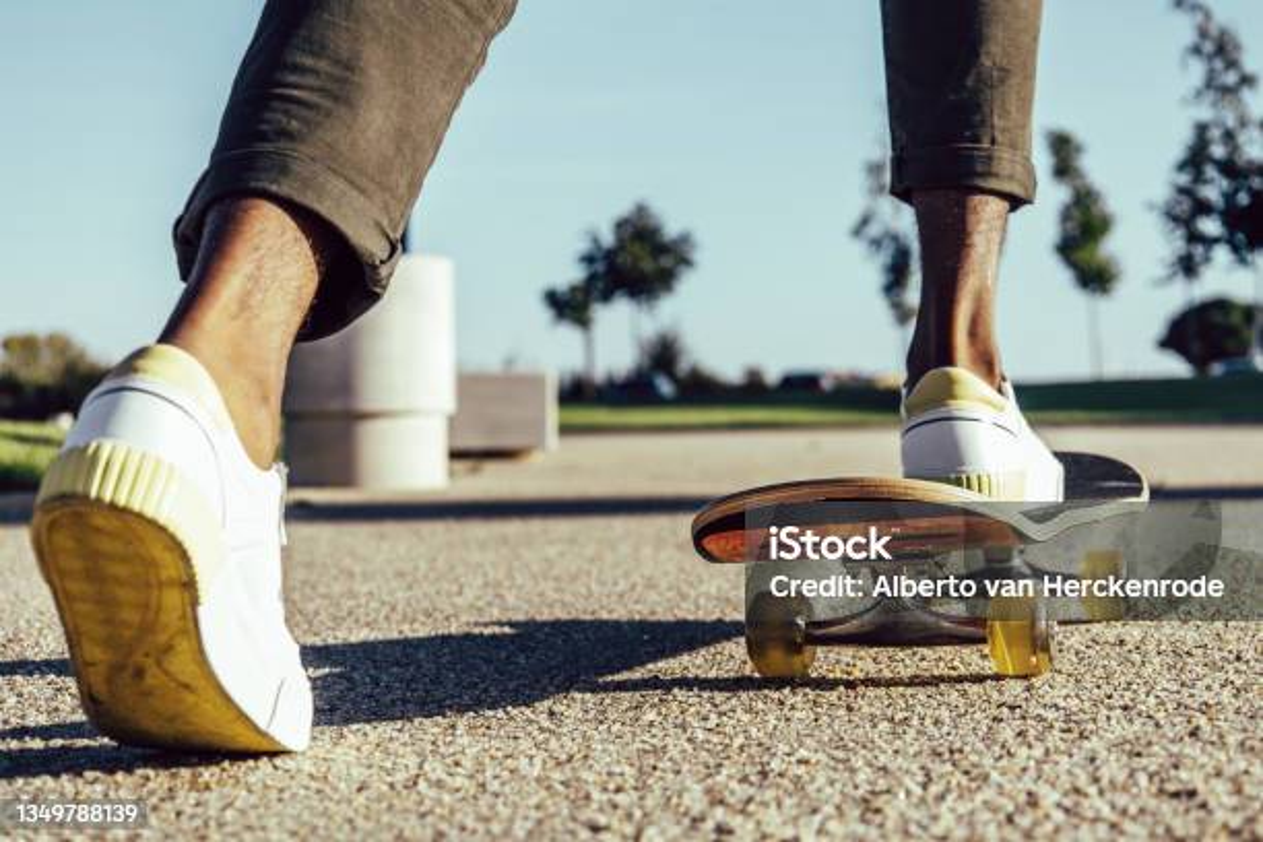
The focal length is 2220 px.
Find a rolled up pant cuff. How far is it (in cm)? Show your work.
Pixel: (314, 199)
Edge pixels: (207, 170), (389, 279)
Size in the image = √((389 - 207)² + (279 - 170)²) = 212 px
Physical size ≈ 13.5 cm
Depth = focal length × physical size / size in the image = 2220 × 13.5 / 212 = 141.4 cm
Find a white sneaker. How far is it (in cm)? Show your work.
Pixel: (172, 568)
Edge pixels: (122, 366), (217, 750)
Size in the image = √((217 - 122)² + (750 - 366)²) = 396 px
Physical size ≈ 23.8 cm
Depth = focal length × physical size / size in the image = 2220 × 23.8 / 396 = 133.4 cm
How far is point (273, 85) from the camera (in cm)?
140.4
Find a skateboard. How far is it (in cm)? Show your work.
Pixel: (915, 556)
Edge pixels: (708, 560), (1125, 543)
Size in the image = √((1125 - 708)² + (560 - 543)²) = 417 px
Physical size ≈ 31.2 cm
Depth = focal length × physical size / size in the image = 2220 × 31.2 / 417 = 166.1 cm
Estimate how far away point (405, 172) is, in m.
1.444
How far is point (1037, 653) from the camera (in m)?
1.670
